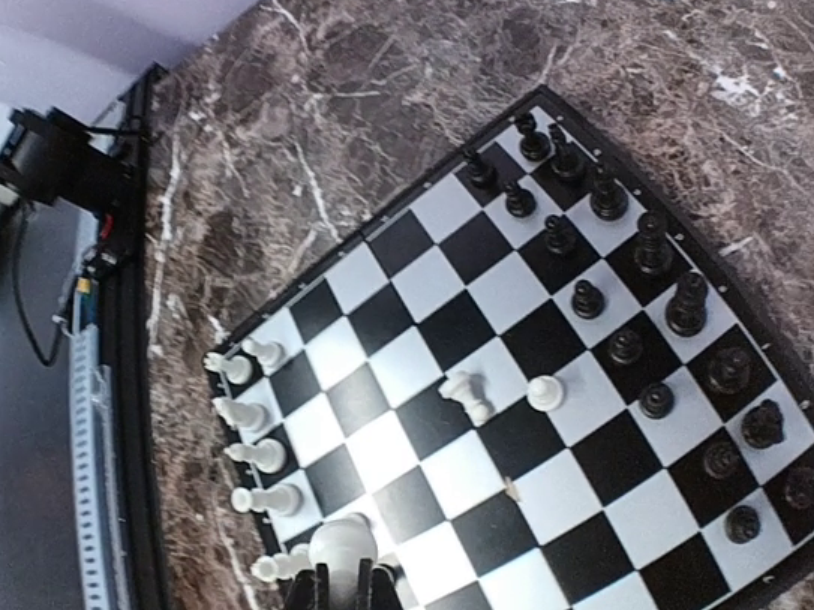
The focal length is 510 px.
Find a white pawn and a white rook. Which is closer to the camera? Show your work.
White pawn: pixel (239, 369), depth ≈ 31.5 cm
White rook: pixel (282, 499), depth ≈ 26.9 cm
Comparison: 26.9 < 31.5
Answer: white rook
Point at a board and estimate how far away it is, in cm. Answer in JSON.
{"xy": [558, 546], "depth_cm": 19.5}
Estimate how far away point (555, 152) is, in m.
0.229
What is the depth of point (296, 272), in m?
0.343
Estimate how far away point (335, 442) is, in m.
0.271
